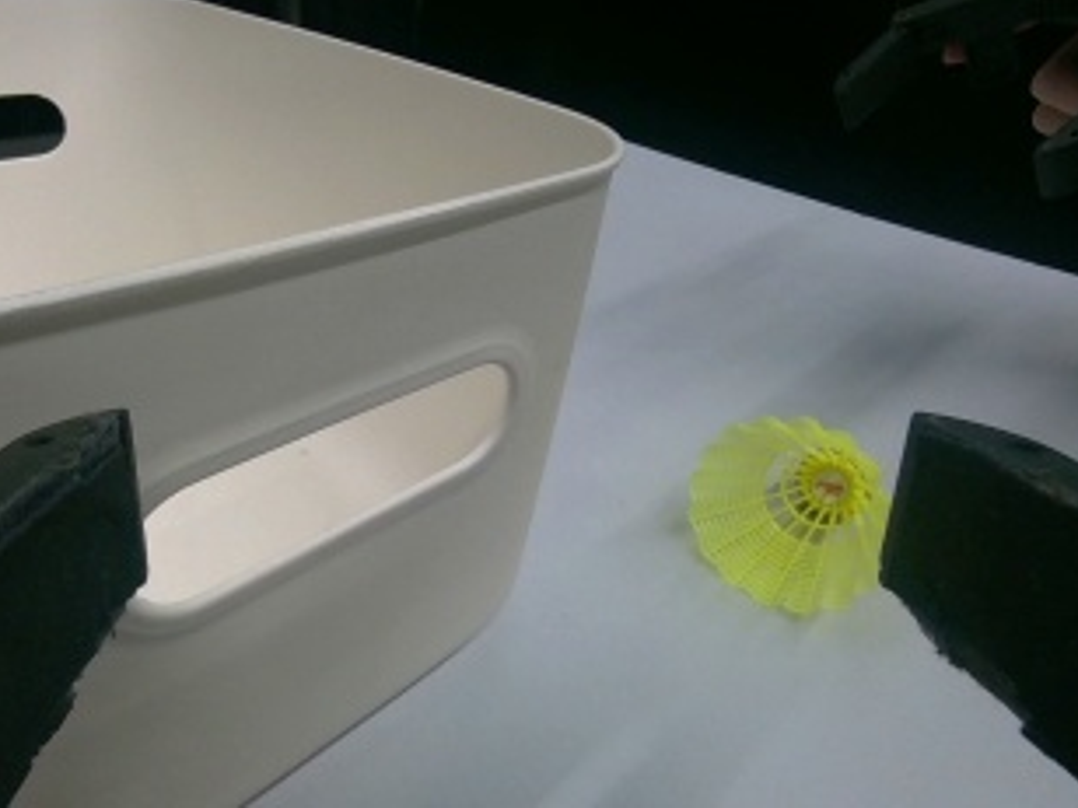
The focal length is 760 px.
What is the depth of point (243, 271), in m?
0.11
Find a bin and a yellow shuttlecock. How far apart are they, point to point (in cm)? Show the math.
Bin: at (204, 152), depth ≈ 31.6 cm
Yellow shuttlecock: at (785, 515), depth ≈ 25.4 cm
Offset across the image ≈ 25.7 cm
Depth offset = 31.6 − 25.4 = 6.2 cm
Distance = √(offset across the image² + depth offset²) = √(25.7² + 6.2²) = 26.4 cm
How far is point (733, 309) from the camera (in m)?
0.44
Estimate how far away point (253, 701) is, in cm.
16.0
